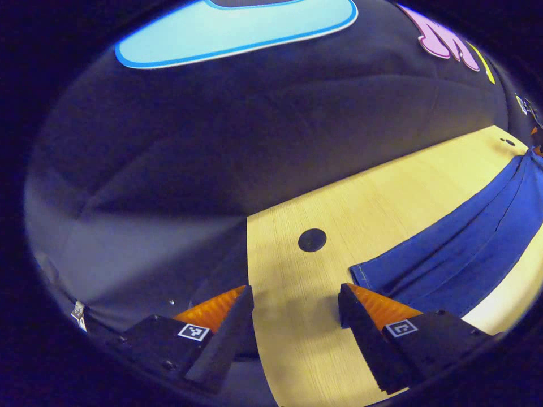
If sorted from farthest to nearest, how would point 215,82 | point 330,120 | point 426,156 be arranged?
point 426,156, point 330,120, point 215,82

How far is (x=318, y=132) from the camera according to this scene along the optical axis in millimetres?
262

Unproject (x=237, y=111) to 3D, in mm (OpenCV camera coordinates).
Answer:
(-49, -137, 209)

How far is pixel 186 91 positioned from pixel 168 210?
0.25m

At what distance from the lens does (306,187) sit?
37.6cm

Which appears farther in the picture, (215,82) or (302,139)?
(302,139)

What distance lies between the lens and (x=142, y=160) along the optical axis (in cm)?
22.1

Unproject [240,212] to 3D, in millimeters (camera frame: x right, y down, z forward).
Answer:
(-69, 23, 399)

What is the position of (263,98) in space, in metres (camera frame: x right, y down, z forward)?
(-0.015, -0.155, 0.199)

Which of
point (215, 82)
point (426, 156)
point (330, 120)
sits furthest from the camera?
point (426, 156)

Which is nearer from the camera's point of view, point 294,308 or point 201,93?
point 201,93

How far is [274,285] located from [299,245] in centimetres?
9.9

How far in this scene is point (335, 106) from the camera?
0.22 meters

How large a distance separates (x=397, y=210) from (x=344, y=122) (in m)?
0.21

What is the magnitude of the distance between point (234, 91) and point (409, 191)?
1.256 ft

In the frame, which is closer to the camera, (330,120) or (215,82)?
(215,82)

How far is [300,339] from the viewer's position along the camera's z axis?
0.20m

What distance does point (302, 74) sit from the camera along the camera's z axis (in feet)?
0.57

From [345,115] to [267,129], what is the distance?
0.13 metres

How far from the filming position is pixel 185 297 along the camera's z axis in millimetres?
330

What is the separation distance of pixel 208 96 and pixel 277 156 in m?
0.16

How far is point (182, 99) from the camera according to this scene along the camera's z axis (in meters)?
0.17

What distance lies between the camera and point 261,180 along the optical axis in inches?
12.93
